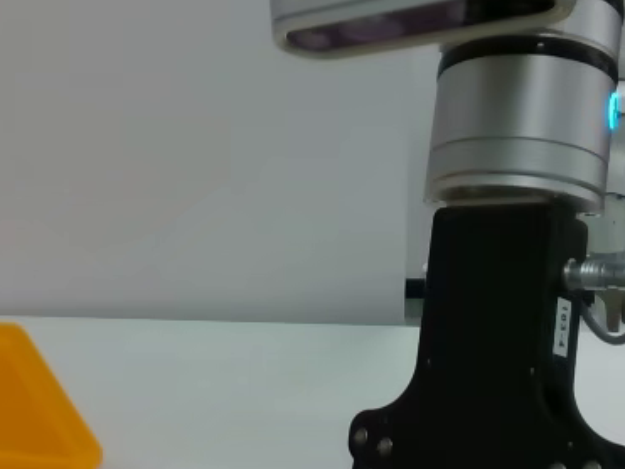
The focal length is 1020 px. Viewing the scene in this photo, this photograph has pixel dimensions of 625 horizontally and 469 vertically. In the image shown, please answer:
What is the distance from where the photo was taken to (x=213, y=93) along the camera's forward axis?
74.3 cm

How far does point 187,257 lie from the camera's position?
0.780m

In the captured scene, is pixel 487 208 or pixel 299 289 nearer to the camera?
pixel 487 208

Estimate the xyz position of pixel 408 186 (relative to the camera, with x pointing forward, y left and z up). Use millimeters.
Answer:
(761, -70, 35)

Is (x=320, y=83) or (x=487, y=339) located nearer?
(x=487, y=339)

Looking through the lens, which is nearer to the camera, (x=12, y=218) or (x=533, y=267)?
(x=533, y=267)

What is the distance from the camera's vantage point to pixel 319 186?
2.503 ft

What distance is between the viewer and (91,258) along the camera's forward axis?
781 millimetres

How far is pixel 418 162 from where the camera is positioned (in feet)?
2.482

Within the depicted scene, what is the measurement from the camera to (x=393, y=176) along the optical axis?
759 mm

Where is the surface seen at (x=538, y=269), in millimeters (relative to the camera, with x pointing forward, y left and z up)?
(299, -64, -10)

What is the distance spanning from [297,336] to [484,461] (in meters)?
0.445

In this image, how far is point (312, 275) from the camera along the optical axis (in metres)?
0.783

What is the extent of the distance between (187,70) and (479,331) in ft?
1.564

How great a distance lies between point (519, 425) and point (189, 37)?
0.498 meters

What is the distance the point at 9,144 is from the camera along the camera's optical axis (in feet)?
2.473

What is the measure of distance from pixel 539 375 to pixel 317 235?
48.3 centimetres

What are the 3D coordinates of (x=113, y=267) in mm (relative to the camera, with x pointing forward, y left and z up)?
(783, 153, -25)

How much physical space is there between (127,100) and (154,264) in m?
0.127

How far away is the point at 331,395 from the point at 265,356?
0.244 ft

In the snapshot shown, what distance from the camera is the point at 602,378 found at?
67.4 cm
